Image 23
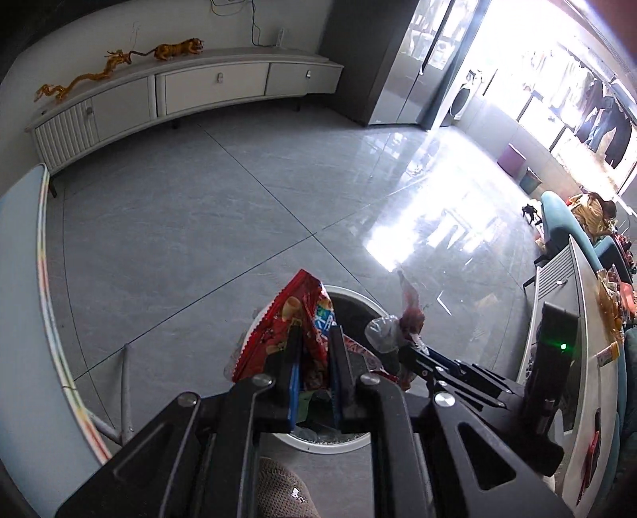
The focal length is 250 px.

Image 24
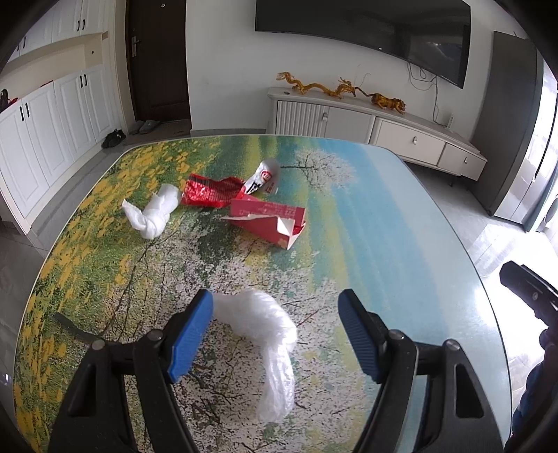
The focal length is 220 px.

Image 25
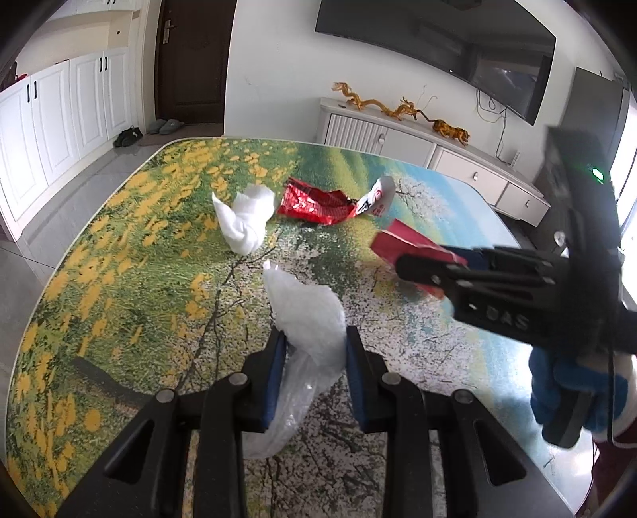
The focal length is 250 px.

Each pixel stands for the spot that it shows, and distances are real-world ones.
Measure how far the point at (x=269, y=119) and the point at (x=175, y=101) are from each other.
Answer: 1.220 m
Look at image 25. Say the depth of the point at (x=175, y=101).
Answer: 1.571 m
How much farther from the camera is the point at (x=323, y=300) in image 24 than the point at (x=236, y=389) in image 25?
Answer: 0.098 m
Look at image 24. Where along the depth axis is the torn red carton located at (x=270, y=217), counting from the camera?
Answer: 0.180 m
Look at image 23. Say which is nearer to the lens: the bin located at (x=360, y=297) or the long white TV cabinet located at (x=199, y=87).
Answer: the bin
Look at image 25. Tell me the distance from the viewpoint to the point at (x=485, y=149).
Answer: 1.288 m
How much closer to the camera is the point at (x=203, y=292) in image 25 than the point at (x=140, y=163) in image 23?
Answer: 0.643 m
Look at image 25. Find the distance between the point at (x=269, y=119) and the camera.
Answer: 1.280 m
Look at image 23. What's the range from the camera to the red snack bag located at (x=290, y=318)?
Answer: 0.124 m
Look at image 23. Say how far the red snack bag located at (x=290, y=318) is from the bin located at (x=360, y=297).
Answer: 0.277 m
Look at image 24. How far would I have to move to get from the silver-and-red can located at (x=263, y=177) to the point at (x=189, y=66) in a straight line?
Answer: 1.484 m
